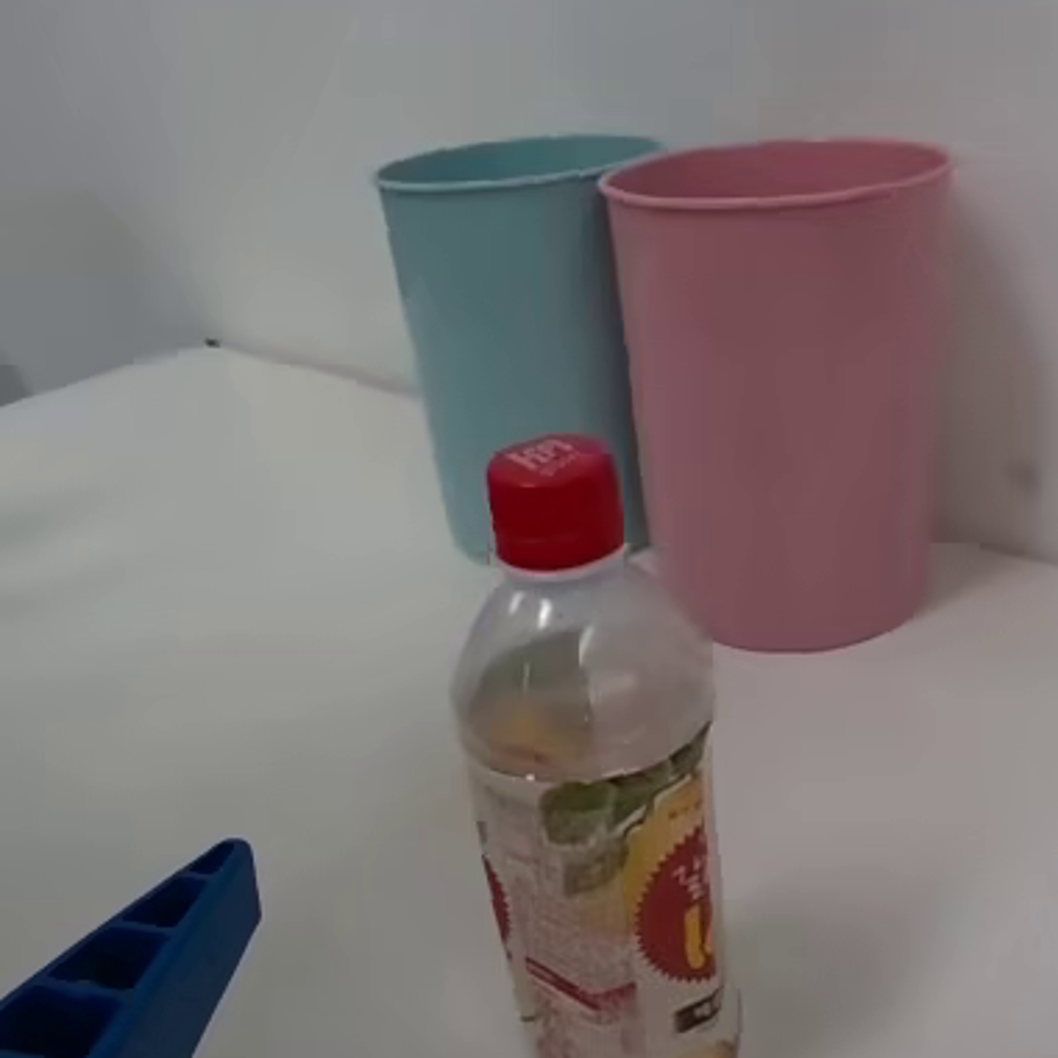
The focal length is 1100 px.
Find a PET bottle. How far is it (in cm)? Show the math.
Pixel: (591, 808)
Endpoints: (472, 800), (711, 781)
Span in pixels = sqrt((711 - 472)**2 + (800 - 781)**2) = 240 px
Actual span ~ 6.1 cm
Depth = focal length * actual span / span in pixels = 1100 * 6.1 / 240 = 28.0 cm
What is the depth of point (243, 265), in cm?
102.8
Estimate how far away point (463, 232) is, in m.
0.547
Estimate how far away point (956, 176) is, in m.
0.551
